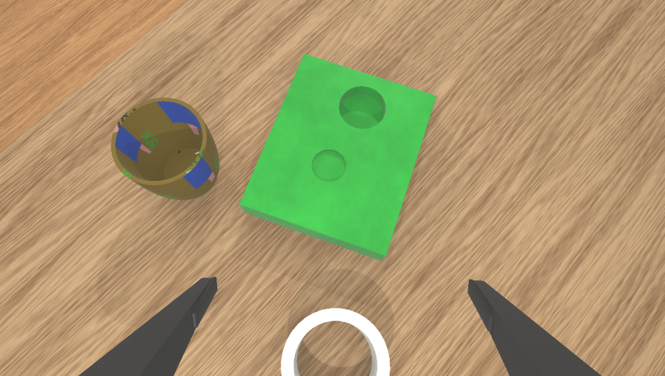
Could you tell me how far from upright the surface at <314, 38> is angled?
90°
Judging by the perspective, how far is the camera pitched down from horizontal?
73°
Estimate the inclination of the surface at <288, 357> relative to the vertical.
90°
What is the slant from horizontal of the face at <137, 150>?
86°
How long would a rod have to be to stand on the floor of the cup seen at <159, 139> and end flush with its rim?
3.6 inches
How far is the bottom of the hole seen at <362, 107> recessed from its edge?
0.7 inches
